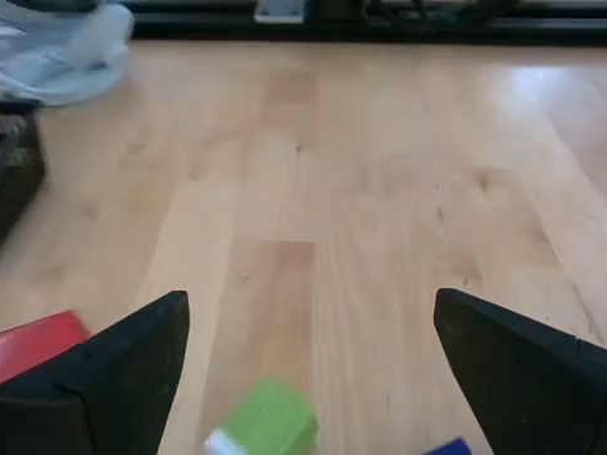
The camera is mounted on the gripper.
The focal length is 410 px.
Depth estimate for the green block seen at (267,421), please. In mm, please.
It's 147 millimeters away.
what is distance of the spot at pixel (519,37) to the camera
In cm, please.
Approximately 43.5 centimeters.
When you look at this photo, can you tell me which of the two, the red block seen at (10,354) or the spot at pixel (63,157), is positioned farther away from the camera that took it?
Looks like the spot at pixel (63,157).
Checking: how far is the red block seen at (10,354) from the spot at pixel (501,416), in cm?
Estimated: 17.9 centimeters.
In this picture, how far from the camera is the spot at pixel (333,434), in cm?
17.1 centimeters or so.
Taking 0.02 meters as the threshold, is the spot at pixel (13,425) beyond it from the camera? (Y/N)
Y
